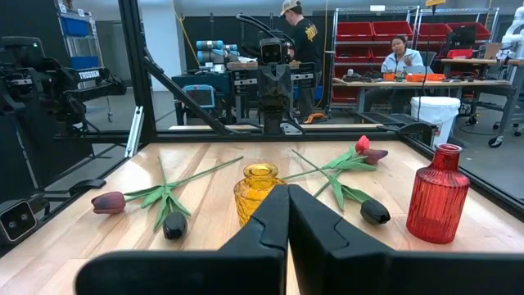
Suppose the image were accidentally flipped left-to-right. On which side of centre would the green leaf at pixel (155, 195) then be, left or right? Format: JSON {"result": "right"}
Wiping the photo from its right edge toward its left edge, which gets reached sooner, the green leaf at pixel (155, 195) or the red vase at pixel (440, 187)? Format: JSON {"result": "the red vase"}
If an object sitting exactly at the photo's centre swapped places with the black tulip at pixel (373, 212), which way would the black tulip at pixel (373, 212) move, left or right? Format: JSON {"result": "left"}
